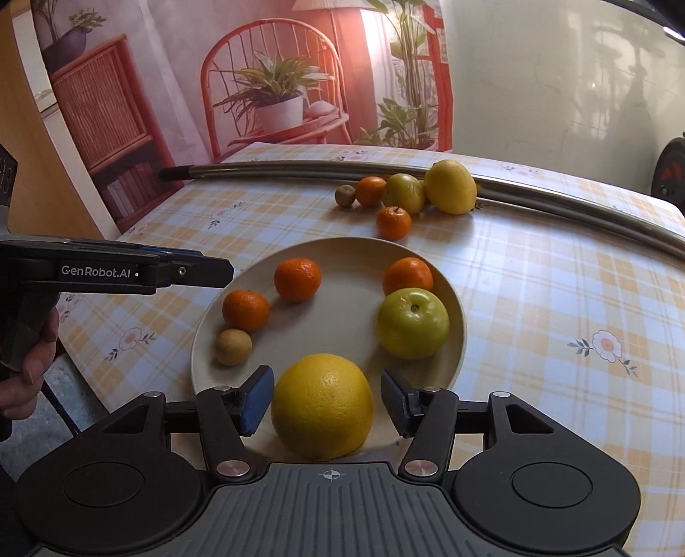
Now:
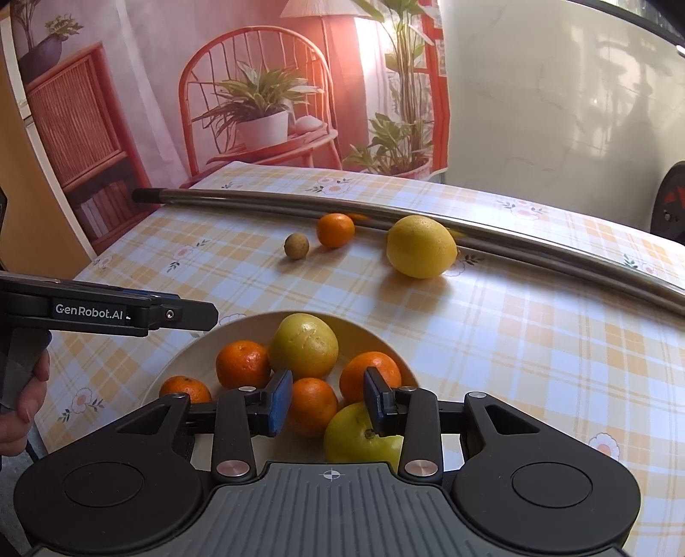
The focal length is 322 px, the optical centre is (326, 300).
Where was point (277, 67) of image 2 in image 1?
[291, 56]
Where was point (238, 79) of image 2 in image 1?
[255, 67]
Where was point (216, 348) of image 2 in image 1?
[272, 267]
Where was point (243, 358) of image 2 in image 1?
[302, 270]
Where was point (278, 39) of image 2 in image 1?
[291, 30]
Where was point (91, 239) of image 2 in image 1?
[116, 218]
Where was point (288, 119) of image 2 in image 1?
[303, 104]
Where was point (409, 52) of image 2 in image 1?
[413, 41]
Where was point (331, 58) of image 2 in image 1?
[340, 48]
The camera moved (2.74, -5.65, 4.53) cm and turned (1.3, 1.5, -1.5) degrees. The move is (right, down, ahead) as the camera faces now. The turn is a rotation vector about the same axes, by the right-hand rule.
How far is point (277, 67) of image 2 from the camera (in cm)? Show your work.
Same point in image 1: (291, 56)
Lens distortion: too large to triangulate
Estimated depth ≈ 62.8 cm
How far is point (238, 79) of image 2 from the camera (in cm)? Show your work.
Same point in image 1: (255, 67)
Lens distortion: too large to triangulate
Estimated depth ≈ 60.2 cm
